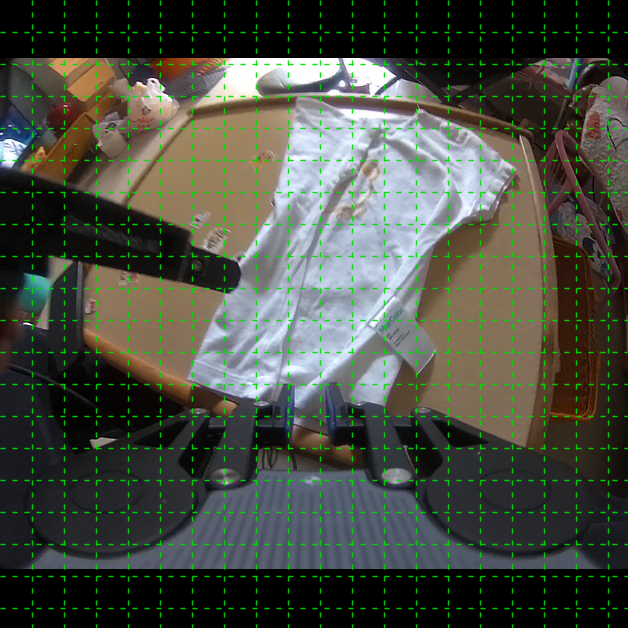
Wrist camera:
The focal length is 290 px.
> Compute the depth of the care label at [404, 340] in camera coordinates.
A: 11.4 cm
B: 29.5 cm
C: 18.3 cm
C: 18.3 cm
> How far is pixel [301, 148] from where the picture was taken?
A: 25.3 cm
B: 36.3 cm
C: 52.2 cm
A: 25.3 cm
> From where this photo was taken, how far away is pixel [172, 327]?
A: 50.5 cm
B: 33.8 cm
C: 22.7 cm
C: 22.7 cm
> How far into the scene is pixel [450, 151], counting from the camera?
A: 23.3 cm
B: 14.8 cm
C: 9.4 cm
A: 23.3 cm
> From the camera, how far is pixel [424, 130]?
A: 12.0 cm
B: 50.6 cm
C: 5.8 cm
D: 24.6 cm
D: 24.6 cm
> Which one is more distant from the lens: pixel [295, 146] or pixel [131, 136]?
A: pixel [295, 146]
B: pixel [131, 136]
B: pixel [131, 136]
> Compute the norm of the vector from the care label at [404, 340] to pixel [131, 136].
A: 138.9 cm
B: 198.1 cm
B: 198.1 cm
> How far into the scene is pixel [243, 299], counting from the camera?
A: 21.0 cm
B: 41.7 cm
A: 21.0 cm
